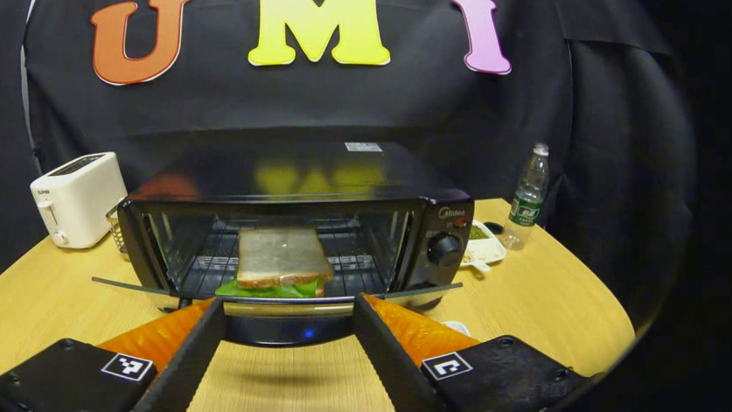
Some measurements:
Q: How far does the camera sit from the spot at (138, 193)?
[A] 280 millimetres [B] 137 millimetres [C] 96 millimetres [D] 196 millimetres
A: D
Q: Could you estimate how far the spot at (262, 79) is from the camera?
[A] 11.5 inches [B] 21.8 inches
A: B
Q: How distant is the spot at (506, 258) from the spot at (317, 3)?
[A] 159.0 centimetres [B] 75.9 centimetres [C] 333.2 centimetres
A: B
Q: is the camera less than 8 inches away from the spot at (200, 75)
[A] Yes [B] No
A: B
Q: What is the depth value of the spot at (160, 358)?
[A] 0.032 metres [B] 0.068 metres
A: B
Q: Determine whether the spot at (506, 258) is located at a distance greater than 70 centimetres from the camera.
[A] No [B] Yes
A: A
